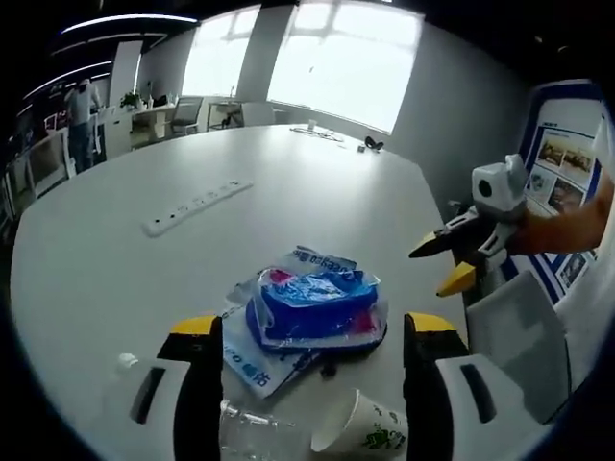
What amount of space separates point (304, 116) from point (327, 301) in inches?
102.17

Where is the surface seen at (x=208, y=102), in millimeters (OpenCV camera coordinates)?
(-1812, -2176, 2650)

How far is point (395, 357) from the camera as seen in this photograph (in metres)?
0.21

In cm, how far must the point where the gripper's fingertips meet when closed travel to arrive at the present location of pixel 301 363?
9.1

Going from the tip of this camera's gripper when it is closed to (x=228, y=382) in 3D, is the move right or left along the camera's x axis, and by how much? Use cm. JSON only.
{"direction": "left", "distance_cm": 8.3}

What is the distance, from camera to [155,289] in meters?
0.20

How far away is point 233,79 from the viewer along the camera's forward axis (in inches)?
94.92

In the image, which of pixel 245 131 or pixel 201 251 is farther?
pixel 245 131

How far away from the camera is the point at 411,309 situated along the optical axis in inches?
11.28

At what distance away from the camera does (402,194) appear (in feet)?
2.45

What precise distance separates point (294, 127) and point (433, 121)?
152.6 centimetres

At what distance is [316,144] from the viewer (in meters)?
1.09

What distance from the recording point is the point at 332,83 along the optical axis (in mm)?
2006

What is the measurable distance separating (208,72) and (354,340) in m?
4.18

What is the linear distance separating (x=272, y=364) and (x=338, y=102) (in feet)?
8.47

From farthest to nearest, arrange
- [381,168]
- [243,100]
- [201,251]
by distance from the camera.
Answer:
[243,100]
[381,168]
[201,251]

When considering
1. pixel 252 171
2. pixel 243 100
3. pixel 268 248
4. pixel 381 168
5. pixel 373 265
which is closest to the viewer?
pixel 268 248

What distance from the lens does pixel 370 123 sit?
2.09m

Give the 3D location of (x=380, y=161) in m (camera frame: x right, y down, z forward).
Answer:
(0.413, -0.412, 1.159)

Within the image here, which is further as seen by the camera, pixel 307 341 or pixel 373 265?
pixel 373 265

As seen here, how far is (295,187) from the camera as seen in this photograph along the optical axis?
537 mm

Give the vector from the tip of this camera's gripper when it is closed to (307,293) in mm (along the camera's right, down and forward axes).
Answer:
(-4, 21, 91)

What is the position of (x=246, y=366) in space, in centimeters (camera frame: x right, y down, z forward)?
(-6.2, 12.8, 14.9)

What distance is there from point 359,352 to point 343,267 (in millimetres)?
121

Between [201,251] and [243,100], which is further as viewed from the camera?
[243,100]

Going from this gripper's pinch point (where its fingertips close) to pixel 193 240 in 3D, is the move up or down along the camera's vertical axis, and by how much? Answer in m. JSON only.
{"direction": "up", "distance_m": 0.031}

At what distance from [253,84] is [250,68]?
0.30 metres
